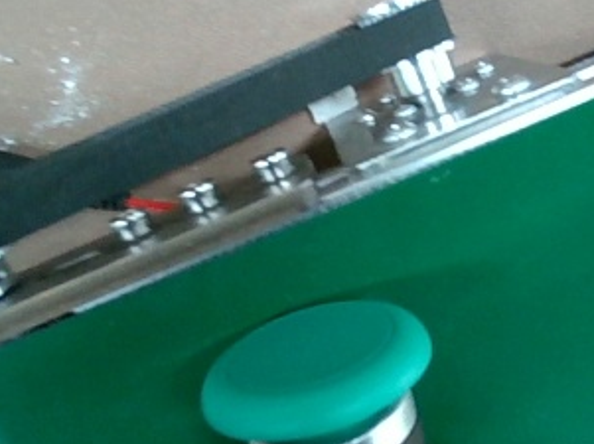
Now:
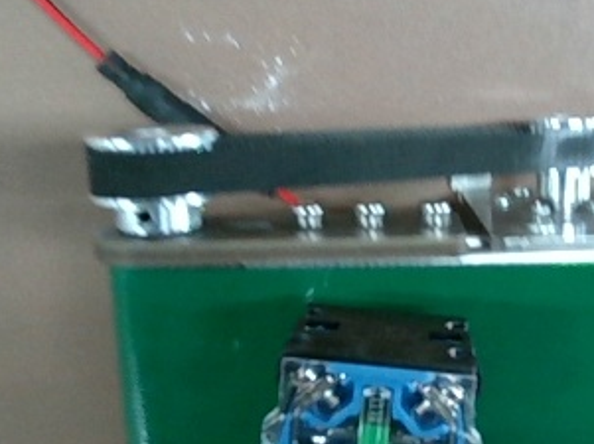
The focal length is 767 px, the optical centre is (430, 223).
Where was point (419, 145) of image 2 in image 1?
[227, 95]
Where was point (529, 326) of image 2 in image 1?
[427, 249]
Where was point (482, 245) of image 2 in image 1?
[336, 182]
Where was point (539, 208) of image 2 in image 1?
[403, 111]
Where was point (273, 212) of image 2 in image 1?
[99, 234]
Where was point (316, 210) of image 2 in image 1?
[137, 215]
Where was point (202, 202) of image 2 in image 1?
[0, 258]
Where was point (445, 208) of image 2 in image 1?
[281, 157]
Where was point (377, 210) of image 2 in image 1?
[206, 188]
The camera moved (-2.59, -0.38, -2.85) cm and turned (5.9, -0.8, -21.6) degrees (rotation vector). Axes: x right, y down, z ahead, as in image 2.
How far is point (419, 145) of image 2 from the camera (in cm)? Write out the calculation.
Same point in image 1: (227, 95)
Lens distortion: small
With the camera's turn undone = (227, 95) rotated by (-5.9, 0.8, 21.6) degrees = (287, 111)
Parallax in x = 287 - 419 = -132 px
Pixels from centre = 287 - 430 = -143 px
Depth = (focal length * move right - pixels from centre * move ahead) / parallax = (767 * (-2.59) - (-143) * (-2.85)) / (-132) = (-1986.53 - 407.55) / (-132) = -2394.08 / (-132) = 18.1 cm
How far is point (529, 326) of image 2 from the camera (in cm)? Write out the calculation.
Same point in image 1: (427, 249)
Lens distortion: small
With the camera's turn undone = (427, 249) rotated by (-5.9, 0.8, 21.6) degrees = (413, 326)
Parallax in x = 413 - 529 = -116 px
Pixels from centre = 413 - 430 = -17 px
Depth = (focal length * move right - pixels from centre * move ahead) / parallax = (767 * (-2.59) - (-17) * (-2.85)) / (-116) = (-1986.53 - 48.45) / (-116) = -2034.98 / (-116) = 17.5 cm
